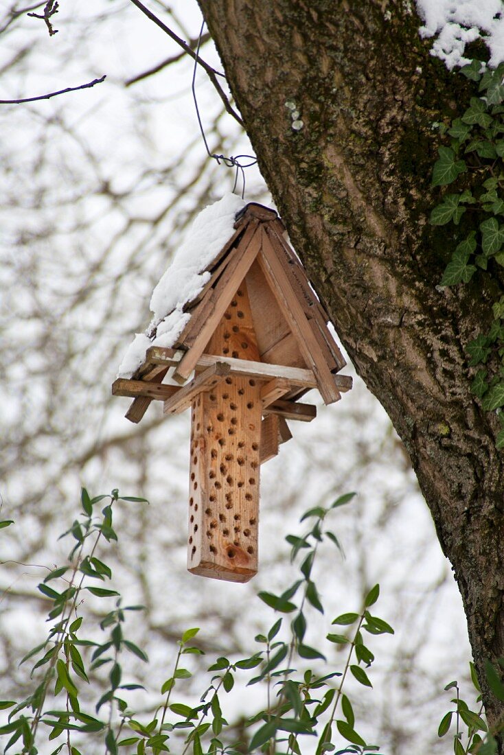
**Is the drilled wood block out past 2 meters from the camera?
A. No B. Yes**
A.

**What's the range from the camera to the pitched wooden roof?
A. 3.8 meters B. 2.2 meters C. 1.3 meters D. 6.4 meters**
C.

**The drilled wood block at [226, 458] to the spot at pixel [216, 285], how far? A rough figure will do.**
0.2 meters.

